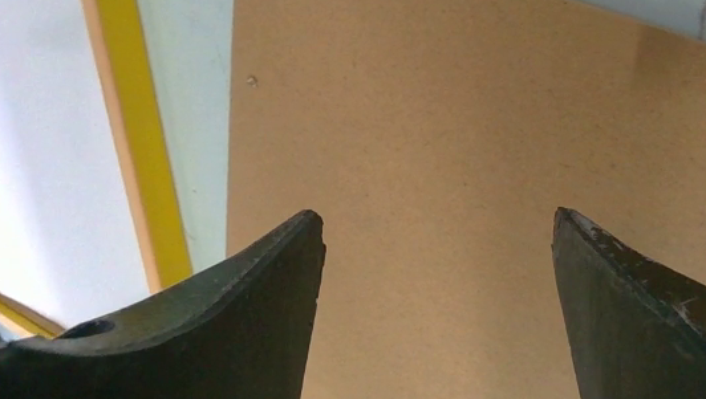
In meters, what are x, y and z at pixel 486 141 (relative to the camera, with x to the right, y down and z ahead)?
(0.046, -0.020, 0.192)

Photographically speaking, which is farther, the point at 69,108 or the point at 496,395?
the point at 69,108

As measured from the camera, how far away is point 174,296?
0.096 metres

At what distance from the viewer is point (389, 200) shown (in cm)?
23.1

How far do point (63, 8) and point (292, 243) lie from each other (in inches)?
11.29

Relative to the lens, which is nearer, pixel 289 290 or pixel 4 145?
pixel 289 290

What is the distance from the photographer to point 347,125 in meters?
0.231

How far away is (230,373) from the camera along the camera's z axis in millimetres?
90

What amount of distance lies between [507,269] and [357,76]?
0.303ft

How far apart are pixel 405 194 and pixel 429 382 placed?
0.287 feet

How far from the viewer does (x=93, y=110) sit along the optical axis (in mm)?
356

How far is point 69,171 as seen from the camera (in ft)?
1.335

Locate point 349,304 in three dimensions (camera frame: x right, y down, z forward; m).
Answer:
(0.000, 0.048, 0.269)

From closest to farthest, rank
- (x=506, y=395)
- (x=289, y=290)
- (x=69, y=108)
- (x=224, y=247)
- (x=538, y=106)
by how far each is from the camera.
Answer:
(x=289, y=290)
(x=538, y=106)
(x=506, y=395)
(x=224, y=247)
(x=69, y=108)

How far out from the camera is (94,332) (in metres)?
0.080

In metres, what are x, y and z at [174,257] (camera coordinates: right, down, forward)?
(-0.101, 0.033, 0.350)

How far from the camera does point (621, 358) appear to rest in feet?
0.296

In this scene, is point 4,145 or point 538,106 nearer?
point 538,106

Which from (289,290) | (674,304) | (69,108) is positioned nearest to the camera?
(674,304)

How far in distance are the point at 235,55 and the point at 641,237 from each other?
18.5cm

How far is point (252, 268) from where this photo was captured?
0.106 m

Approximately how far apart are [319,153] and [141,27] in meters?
0.128

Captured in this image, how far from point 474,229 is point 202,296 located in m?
0.133
